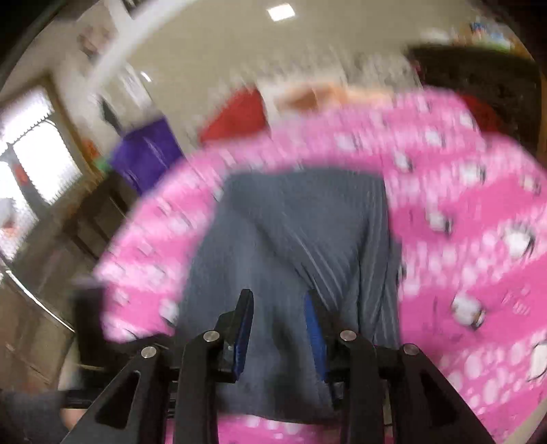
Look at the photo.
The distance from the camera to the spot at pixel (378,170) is 30.3 cm.
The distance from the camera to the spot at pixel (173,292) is 30.1 cm.
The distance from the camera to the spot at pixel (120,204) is 212.8 cm.
